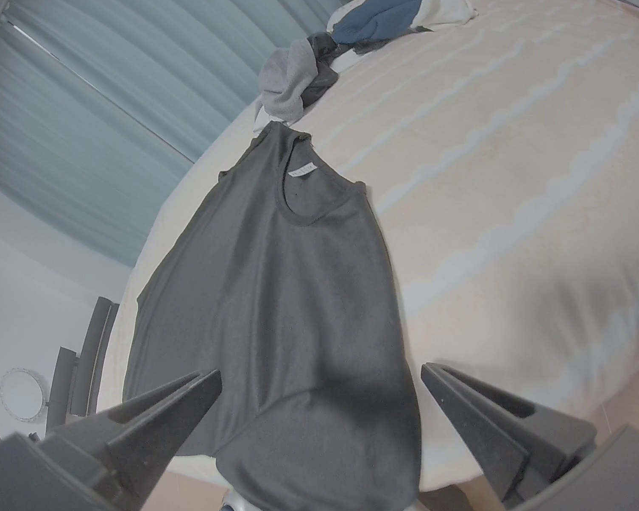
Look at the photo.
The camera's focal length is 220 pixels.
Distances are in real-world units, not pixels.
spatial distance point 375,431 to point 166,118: 1869 mm
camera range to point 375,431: 90 mm
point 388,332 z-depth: 113 mm
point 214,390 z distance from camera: 82 mm
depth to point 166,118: 1183 mm
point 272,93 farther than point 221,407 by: 213 mm
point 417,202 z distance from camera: 146 mm
